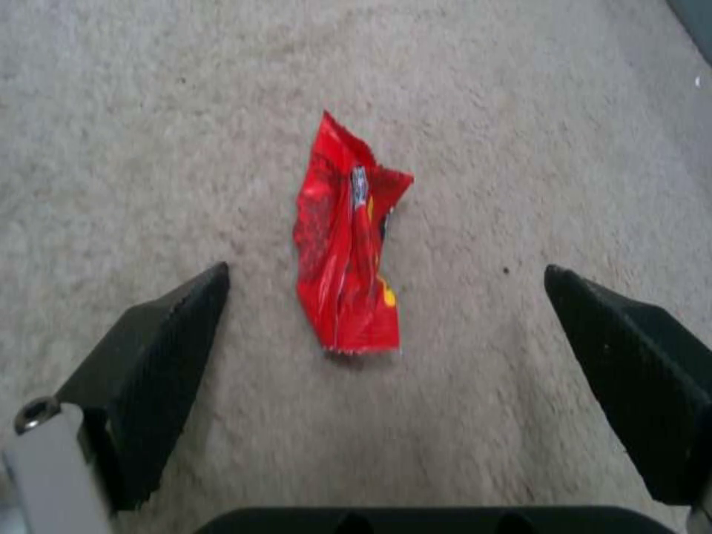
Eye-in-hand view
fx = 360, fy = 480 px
how far away is the red wrapper at (348,271) from the camera in this shot
Options: 12.9 cm | 6.7 cm | 24.6 cm
12.9 cm
how far away is the surface at (298,486) from the camera in this shot
Options: 11.3 cm | 19.9 cm
11.3 cm
how far away is the surface at (422,410) from the camera in this shot
Options: 13.6 cm | 19.1 cm
13.6 cm
how far away is the surface at (594,116) from the camera in this shot
Options: 53.8 cm | 24.9 cm
24.9 cm
how far away is the surface at (280,326) from the camera in this shot
Options: 12.8 cm | 119.5 cm | 26.9 cm | 56.7 cm
12.8 cm
how far away is the surface at (86,427) from the camera in this shot
Options: 6.5 cm | 1.9 cm | 3.5 cm | 1.1 cm
6.5 cm
How far off is the surface at (119,459) from whoever took this picture?
Options: 13.0 cm | 6.8 cm | 24.9 cm | 47.9 cm
6.8 cm
